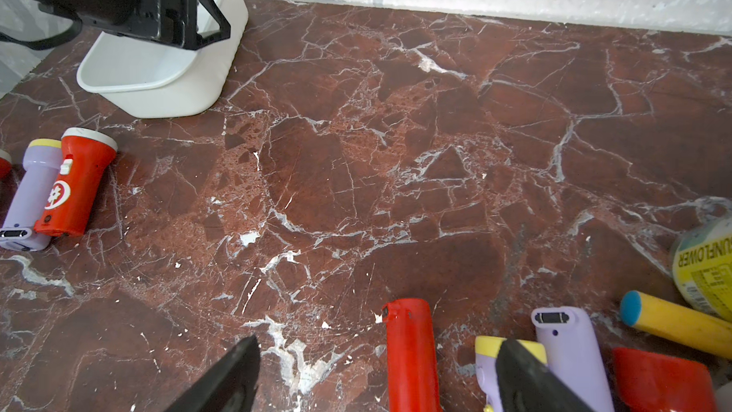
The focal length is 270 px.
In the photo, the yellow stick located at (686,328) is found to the right of the gripper.
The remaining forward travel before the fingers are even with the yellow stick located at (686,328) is 69 mm.
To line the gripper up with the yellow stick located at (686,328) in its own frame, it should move 216 mm to the right and 73 mm down.
